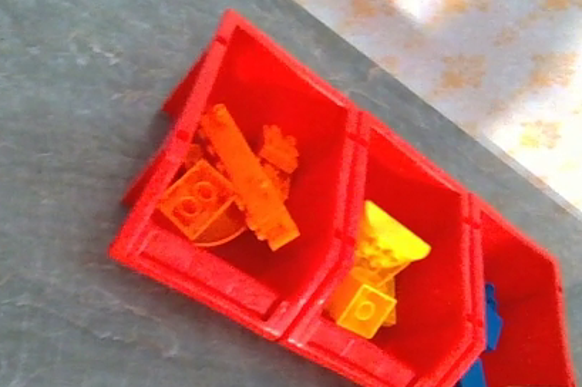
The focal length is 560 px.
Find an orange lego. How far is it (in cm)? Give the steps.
Position in the image: (262, 205)
Endpoints: (213, 107), (282, 245)
Size in the image = √((282 - 213)² + (245 - 107)²) = 154 px
Actual size ≈ 9.8 cm
Depth = focal length × actual size / size in the image = 560 × 9.8 / 154 = 35.6 cm
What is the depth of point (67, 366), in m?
0.303
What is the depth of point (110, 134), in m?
0.376
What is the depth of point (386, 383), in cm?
38.1
